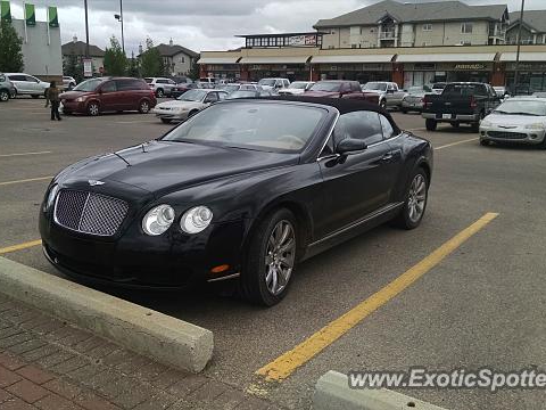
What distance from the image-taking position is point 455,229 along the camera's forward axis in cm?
695

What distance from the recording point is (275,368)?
3.50 metres

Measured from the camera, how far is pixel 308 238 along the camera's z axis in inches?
185

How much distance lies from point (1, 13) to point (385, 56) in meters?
41.6

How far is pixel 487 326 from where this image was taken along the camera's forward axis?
4.18 m

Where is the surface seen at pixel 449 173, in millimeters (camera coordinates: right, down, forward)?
(3398, -601, 11340)

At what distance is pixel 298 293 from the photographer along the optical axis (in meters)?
4.73

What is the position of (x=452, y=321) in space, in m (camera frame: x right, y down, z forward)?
(1.28, 0.84, 4.23)

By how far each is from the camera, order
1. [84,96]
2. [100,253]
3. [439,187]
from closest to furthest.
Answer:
1. [100,253]
2. [439,187]
3. [84,96]

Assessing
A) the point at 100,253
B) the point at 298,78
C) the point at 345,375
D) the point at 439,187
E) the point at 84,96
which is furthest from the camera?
the point at 298,78

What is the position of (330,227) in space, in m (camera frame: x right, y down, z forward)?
(0.49, 0.19, 5.00)

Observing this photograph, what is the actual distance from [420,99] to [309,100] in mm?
28657

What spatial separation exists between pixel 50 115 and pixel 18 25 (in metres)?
47.9

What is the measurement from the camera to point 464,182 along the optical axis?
33.8ft

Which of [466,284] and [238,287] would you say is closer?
[238,287]

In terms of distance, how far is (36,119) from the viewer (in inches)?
908

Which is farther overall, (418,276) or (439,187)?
(439,187)

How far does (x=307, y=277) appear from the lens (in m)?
5.12

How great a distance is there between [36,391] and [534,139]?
49.7 feet

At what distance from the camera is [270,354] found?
3.67 meters

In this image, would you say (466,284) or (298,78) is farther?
(298,78)

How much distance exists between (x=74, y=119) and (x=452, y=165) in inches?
662

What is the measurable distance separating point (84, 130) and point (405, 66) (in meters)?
49.2
